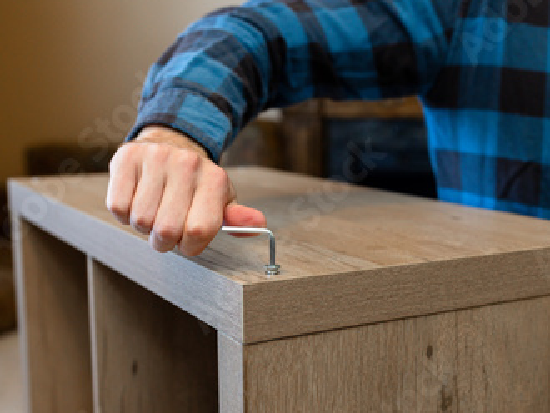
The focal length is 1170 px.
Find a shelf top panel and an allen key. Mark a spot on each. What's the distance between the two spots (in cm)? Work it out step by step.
Shelf top panel: pixel (330, 252), depth ~ 93.6 cm
Allen key: pixel (272, 245), depth ~ 87.7 cm
Difference across the image ~ 4.5 cm
Depth difference = 93.6 - 87.7 = 5.9 cm
Distance = sqrt(difference across the image**2 + depth difference**2) = sqrt(4.5**2 + 5.9**2) = 7.4 cm
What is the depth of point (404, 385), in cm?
91.4
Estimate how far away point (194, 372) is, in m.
1.19
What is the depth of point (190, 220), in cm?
89.2
